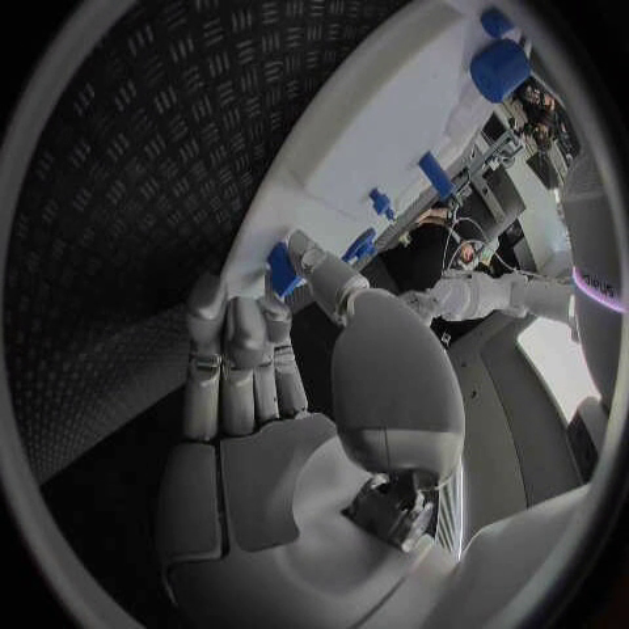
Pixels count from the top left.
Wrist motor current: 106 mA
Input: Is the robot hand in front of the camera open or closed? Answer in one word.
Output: Closed
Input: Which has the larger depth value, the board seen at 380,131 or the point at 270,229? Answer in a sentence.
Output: Looking at the board seen at 380,131 and the point at 270,229, the one further back is the point at 270,229.
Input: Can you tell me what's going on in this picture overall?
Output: A grey robotic hand with jointed fingers is holding a blue piece at the edge of a pale panel that has several other blue parts on it. Another robot hand and arm are visible on the right, next to part of a robot body with a glowing purple band. A dark, patterned surface fills the left side of the round, wide-angle view.
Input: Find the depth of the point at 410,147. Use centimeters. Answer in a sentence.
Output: The estimated depth of the point at 410,147 from the camera is 9.1 cm.
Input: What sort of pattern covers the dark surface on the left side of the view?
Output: It has a repeating pattern of small groups of short parallel lines, set in alternating directions.
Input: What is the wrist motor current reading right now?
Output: It reads 106 mA.
